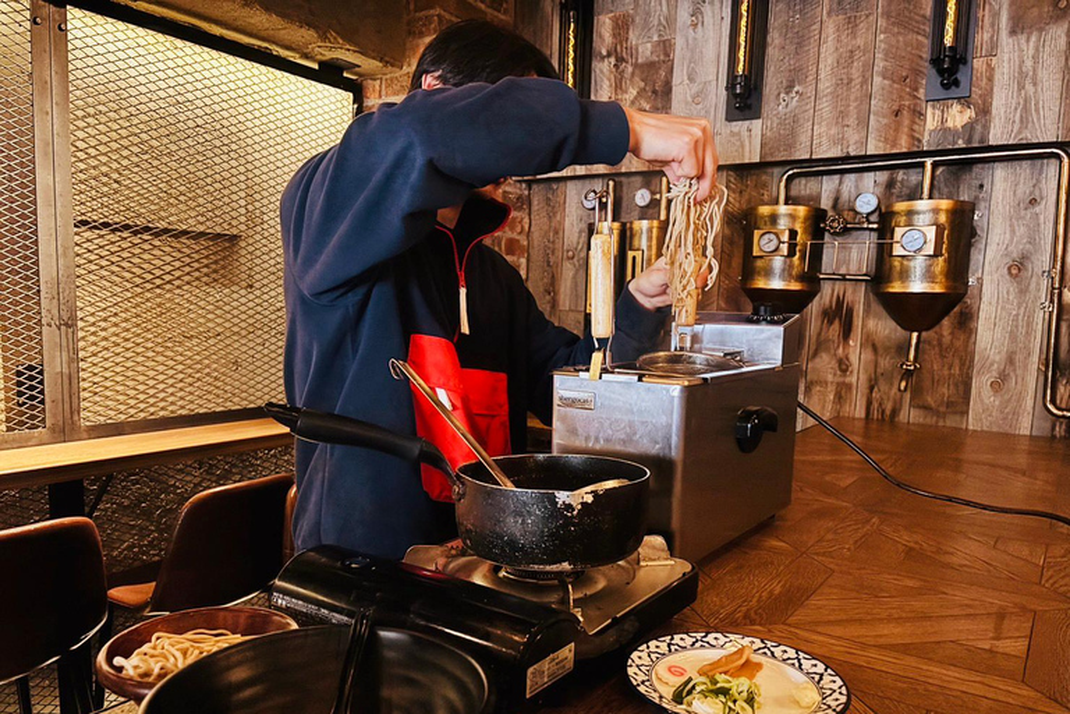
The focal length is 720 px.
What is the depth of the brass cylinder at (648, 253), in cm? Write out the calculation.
Edges: (631, 220), (629, 281)
Physical size: about 23.4 cm
Apparent size = sqrt((631 - 629)^2 + (281 - 220)^2) = 61 px
Distance = focal length * physical size / apparent size = 720 * 23.4 / 61 = 276.2 cm
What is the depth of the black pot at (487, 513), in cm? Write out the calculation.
Edges: (266, 412), (650, 472)
Physical size: about 35.1 cm
Apparent size = sqrt((650 - 266)^2 + (472 - 412)^2) = 389 px
Distance = focal length * physical size / apparent size = 720 * 35.1 / 389 = 65.0 cm
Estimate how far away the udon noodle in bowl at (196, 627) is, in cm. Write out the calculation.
Edges: (103, 688), (270, 609)
Physical size: about 17.2 cm
Apparent size = sqrt((270 - 103)^2 + (688 - 609)^2) = 185 px
Distance = focal length * physical size / apparent size = 720 * 17.2 / 185 = 66.9 cm
